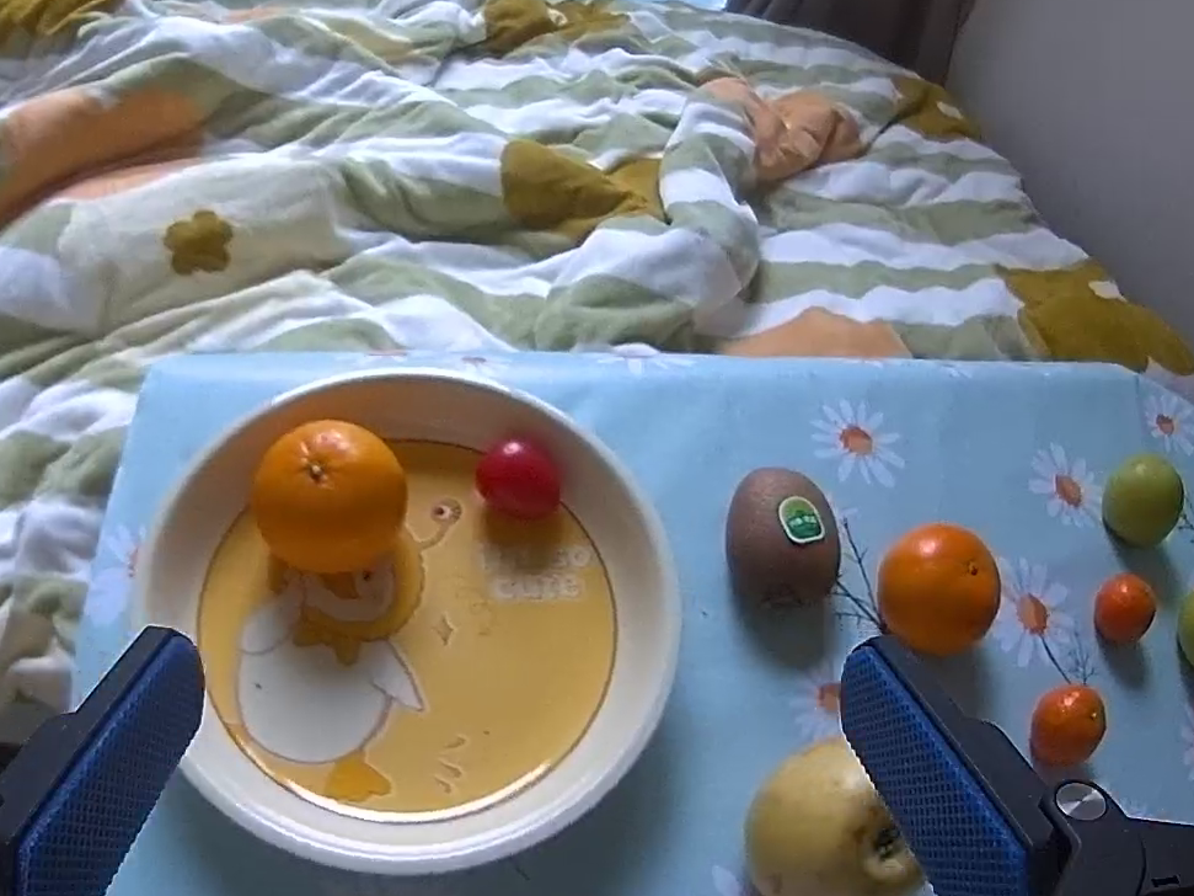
(1) Is a finger opening of 3 centimeters too small for the orange seen at [330, 485]?
Solution: yes
(2) In which direction, left or right, would the kiwi need to slide to be horizontally centred in this wrist-camera image?
Solution: left
(3) To get to the kiwi in this view, which way must the orange seen at [330, 485] slide, left or right?
Solution: right
